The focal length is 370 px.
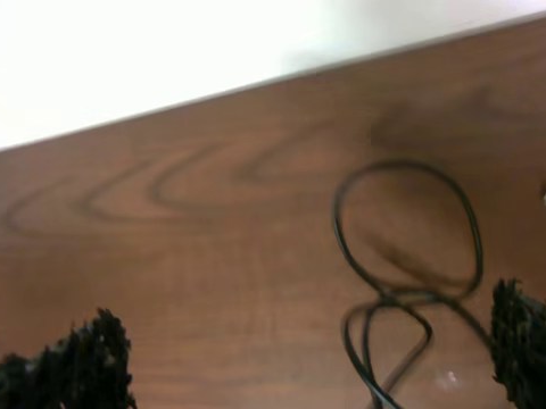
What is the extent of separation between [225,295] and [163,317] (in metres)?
0.07

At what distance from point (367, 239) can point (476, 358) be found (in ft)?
0.40

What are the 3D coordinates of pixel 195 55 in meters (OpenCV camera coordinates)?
(-0.076, -0.147, 0.367)

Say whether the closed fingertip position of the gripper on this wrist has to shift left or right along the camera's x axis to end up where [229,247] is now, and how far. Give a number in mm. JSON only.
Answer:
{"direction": "left", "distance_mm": 47}

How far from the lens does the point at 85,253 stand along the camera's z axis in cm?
41.2

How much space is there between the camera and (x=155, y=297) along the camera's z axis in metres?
0.37

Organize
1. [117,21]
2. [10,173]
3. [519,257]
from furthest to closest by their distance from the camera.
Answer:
[10,173] > [117,21] > [519,257]

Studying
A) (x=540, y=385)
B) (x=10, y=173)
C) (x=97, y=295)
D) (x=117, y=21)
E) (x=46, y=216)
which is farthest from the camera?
(x=10, y=173)

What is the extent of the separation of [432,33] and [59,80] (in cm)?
38.2

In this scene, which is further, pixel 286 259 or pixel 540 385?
pixel 286 259

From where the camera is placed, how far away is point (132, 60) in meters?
0.37

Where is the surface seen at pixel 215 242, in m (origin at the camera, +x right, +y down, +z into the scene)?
(-0.056, 0.037, 0.367)

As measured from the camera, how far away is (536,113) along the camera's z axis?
0.31 meters

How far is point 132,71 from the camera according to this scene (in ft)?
1.26

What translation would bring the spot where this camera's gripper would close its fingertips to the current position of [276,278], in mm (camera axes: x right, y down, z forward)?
(-1, 33, 241)

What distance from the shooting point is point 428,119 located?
1.111 ft

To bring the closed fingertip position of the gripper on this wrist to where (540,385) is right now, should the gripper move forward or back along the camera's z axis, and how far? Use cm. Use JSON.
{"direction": "back", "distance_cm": 2.9}

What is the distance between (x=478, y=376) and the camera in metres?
0.26

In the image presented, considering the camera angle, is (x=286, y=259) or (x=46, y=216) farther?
(x=46, y=216)

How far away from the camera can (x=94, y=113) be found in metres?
0.45

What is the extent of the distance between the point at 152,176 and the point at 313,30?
0.750ft

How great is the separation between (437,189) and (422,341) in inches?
5.06

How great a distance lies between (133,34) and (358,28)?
208 mm

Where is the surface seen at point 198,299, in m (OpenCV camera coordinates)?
(-0.070, 0.090, 0.353)

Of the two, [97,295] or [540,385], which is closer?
[540,385]

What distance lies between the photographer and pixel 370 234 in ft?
1.05

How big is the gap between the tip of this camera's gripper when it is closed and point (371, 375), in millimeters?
228
